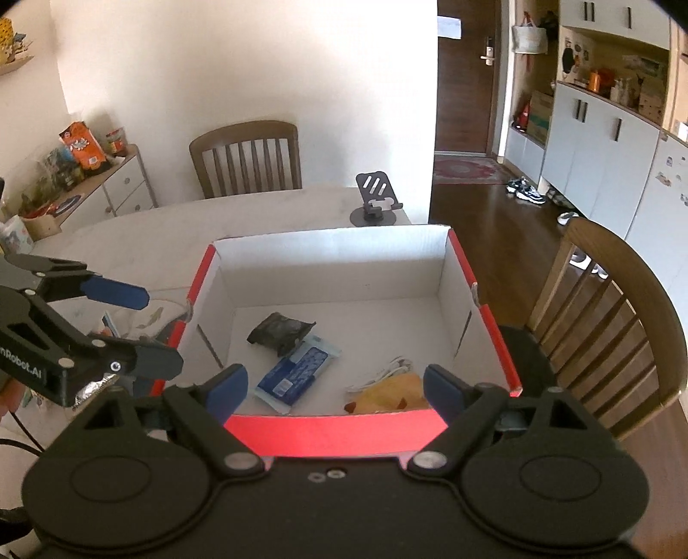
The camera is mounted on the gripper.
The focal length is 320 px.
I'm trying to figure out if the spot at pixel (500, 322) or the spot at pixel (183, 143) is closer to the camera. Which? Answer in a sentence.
That would be the spot at pixel (183, 143).

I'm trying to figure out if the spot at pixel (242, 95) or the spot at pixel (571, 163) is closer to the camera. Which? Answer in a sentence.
That would be the spot at pixel (242, 95).

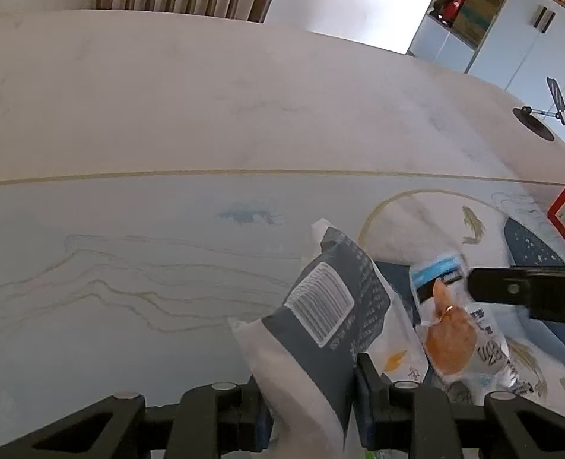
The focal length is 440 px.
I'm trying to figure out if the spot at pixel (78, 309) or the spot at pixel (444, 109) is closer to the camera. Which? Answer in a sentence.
That would be the spot at pixel (78, 309).

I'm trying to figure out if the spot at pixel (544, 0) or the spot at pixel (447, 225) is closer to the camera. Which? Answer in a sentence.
That would be the spot at pixel (447, 225).

